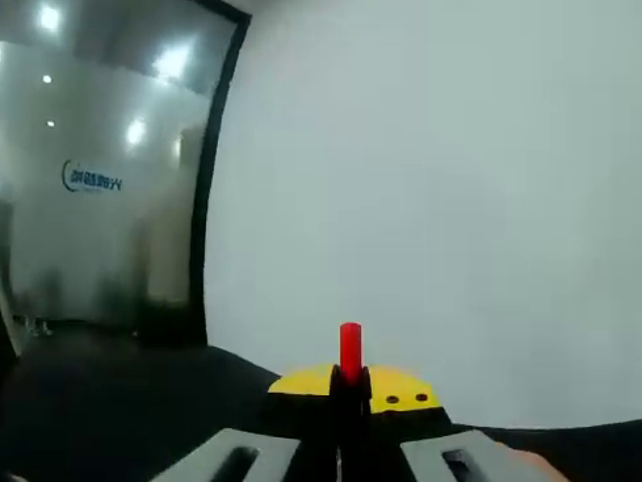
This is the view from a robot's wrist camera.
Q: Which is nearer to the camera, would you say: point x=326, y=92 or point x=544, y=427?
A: point x=544, y=427
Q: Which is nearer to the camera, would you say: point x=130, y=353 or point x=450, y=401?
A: point x=450, y=401
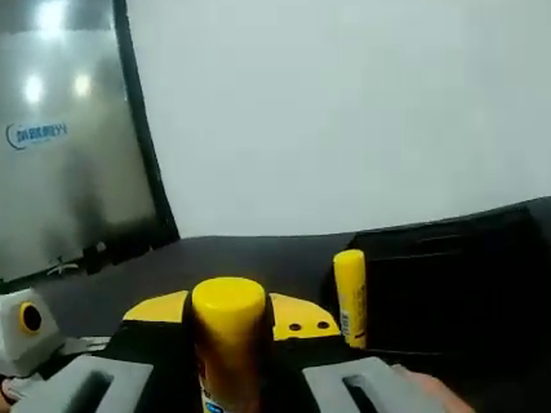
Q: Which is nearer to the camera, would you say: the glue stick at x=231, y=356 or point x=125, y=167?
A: glue stick at x=231, y=356
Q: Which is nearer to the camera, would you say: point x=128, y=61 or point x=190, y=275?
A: point x=190, y=275
